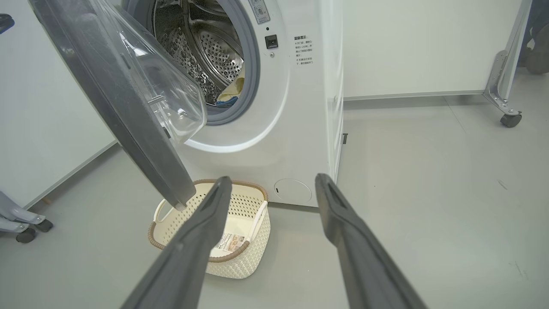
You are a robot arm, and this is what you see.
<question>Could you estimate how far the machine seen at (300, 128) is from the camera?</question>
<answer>Somewhere near 45 centimetres.</answer>
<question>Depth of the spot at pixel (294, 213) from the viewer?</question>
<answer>It's about 64 centimetres away.</answer>
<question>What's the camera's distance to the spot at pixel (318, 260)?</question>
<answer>Somewhere near 51 centimetres.</answer>
